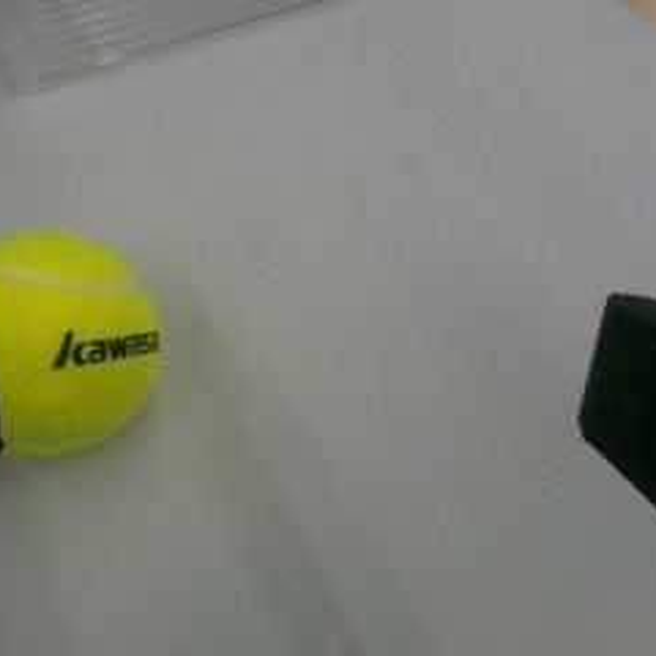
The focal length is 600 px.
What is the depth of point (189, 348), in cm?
21.7
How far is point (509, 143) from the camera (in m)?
0.282
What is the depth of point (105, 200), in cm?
25.4
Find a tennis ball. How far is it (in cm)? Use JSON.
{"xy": [66, 304], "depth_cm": 15.3}
